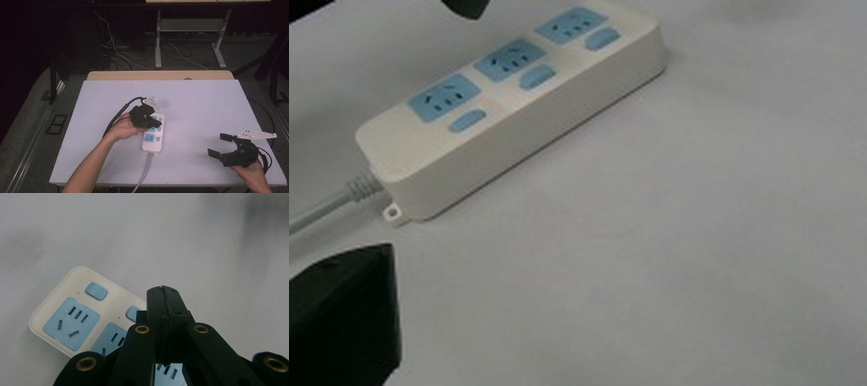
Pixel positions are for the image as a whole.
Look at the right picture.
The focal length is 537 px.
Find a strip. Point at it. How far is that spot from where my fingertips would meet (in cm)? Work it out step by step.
Where the fingertips would meet: at (640, 251), depth ≈ 11.2 cm
Strip: at (511, 112), depth ≈ 26.0 cm
Forward = object depth - fingertip depth = 26.0 - 11.2 = 14.8 cm
Right of the fingertips ≈ -5.1 cm
Down from the fingertips ≈ -5.9 cm
Distance = √(forward² + right² + down²) = √(14.8² + (-5.1)² + (-5.9)²) = 16.7 cm
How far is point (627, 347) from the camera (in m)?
0.19
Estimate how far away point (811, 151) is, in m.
0.23
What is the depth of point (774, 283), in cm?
19.1
